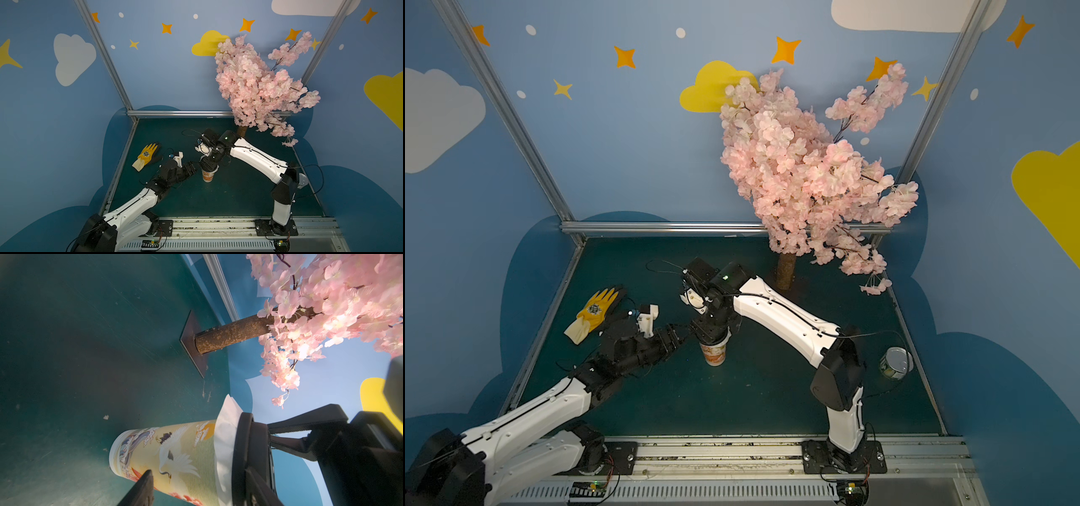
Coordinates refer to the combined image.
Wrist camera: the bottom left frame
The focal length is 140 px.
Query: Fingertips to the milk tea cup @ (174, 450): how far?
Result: About 4.1 cm straight-line.
